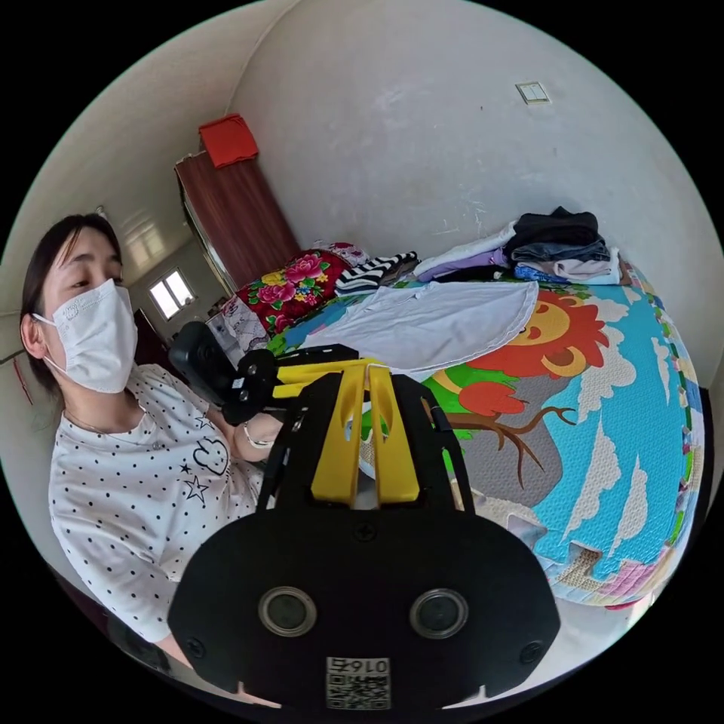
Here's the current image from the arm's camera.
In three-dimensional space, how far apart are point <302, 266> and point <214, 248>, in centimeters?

106cm

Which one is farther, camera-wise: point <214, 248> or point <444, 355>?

point <214, 248>

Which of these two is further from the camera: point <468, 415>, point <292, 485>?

point <468, 415>

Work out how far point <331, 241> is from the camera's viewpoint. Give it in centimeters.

179cm

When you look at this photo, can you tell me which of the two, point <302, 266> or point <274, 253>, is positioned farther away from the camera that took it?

point <274, 253>

